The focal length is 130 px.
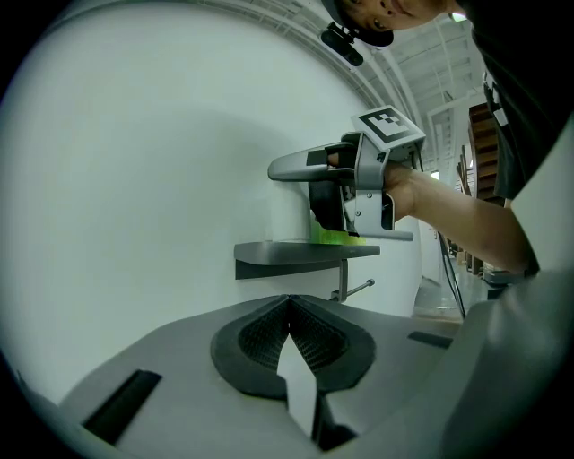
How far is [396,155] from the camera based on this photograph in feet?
0.36

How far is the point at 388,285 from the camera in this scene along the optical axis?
1.815 ft

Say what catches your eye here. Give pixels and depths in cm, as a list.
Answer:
- shelf [295, 255]: 12.5 cm

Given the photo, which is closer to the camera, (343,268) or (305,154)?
(305,154)

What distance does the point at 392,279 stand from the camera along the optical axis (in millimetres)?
596

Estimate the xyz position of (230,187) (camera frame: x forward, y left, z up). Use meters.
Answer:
(0.194, 0.089, 0.063)

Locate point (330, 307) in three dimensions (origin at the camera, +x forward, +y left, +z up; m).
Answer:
(0.084, -0.030, -0.055)

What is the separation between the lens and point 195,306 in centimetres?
14.5

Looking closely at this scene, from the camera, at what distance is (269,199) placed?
23.1 centimetres

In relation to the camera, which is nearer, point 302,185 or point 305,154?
point 305,154

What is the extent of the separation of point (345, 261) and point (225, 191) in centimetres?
21.2

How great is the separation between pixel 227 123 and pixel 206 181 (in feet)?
0.42

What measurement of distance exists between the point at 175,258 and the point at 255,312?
0.14m

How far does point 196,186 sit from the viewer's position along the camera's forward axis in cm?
16.6

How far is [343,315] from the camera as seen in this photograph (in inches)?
2.71

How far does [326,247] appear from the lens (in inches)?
5.96

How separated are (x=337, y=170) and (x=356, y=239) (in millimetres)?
143

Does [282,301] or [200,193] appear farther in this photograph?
[200,193]
